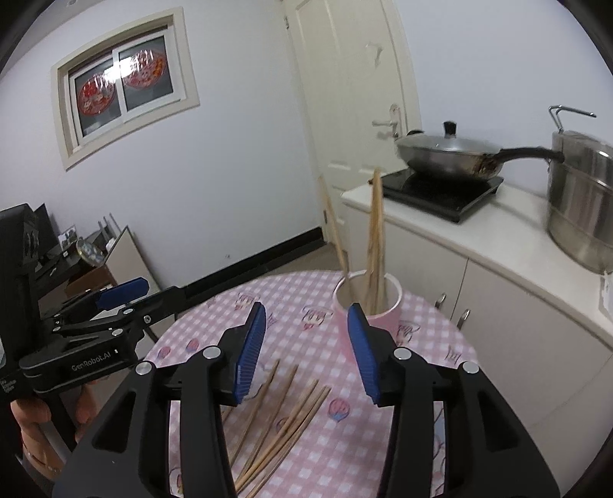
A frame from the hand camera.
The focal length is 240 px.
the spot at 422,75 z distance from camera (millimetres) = 635
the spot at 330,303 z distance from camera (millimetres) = 403
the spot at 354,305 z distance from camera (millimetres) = 118
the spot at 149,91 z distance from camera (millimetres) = 1037
